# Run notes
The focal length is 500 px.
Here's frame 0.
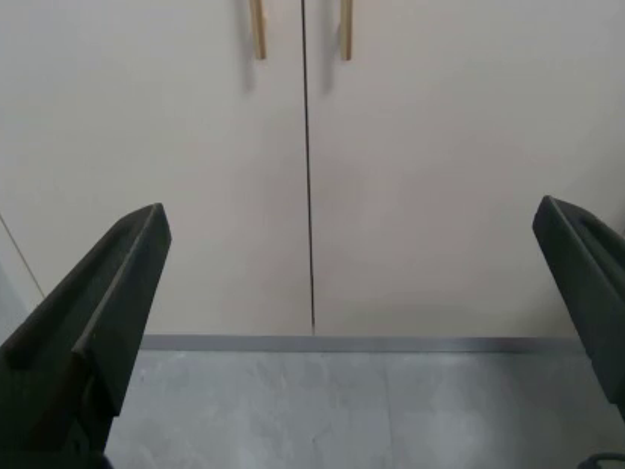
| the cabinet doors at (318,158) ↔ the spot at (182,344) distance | 0.51 m. |
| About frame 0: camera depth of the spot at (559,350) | 0.90 m. |
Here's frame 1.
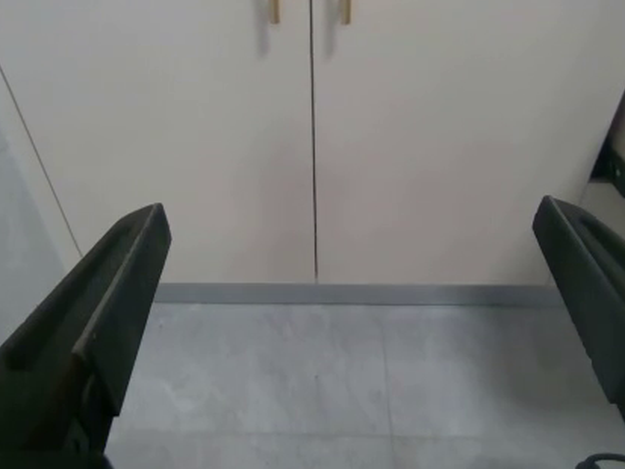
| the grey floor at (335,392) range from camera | 0.85 m. |
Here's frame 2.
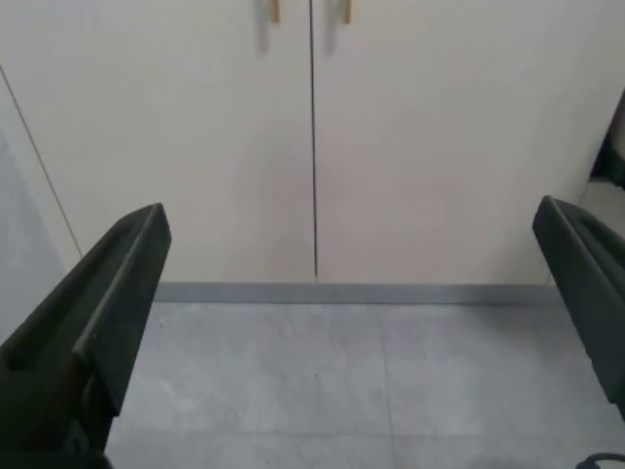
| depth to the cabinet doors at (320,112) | 0.66 m. |
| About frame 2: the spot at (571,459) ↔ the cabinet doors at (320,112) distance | 0.66 m. |
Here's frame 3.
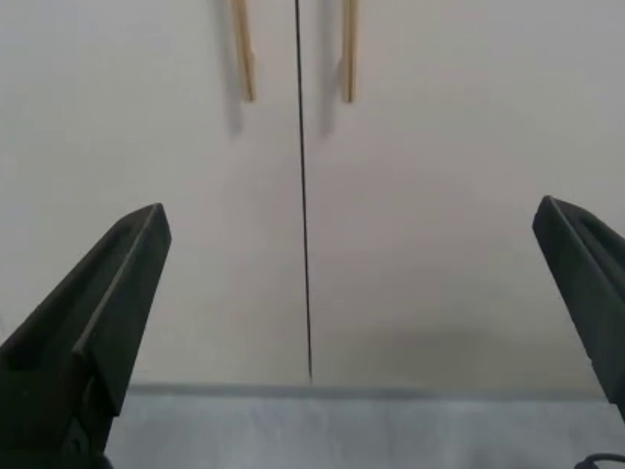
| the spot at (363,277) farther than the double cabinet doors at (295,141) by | 0.12 m. |
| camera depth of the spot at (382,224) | 0.51 m. |
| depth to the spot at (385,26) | 0.37 m. |
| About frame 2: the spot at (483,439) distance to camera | 0.78 m. |
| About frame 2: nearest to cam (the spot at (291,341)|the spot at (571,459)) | The spot at (571,459). |
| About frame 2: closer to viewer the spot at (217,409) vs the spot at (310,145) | The spot at (310,145). |
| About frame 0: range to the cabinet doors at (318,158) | 0.56 m. |
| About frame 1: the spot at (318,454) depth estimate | 0.76 m. |
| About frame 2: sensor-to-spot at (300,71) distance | 0.62 m. |
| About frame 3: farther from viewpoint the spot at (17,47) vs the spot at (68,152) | The spot at (68,152). |
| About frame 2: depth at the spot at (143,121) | 0.67 m. |
